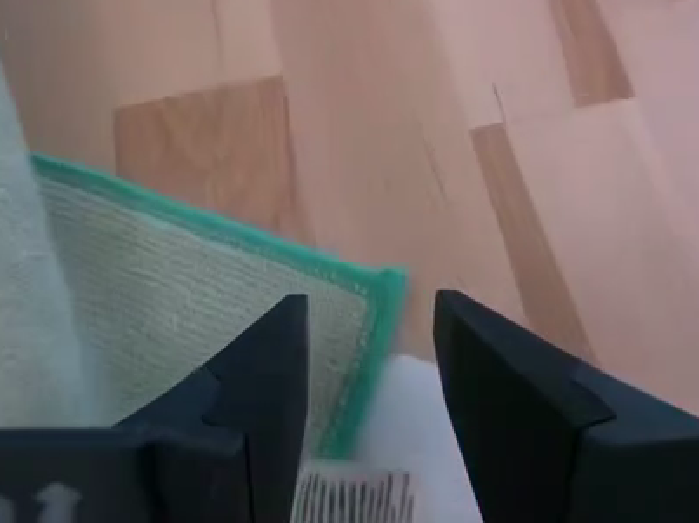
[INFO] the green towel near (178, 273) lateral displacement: 43 millimeters to the left.
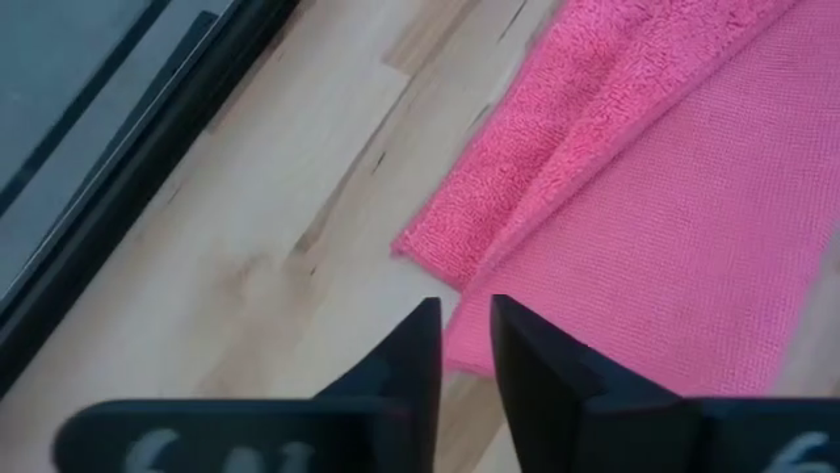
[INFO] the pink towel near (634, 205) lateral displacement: 84 millimeters to the right.
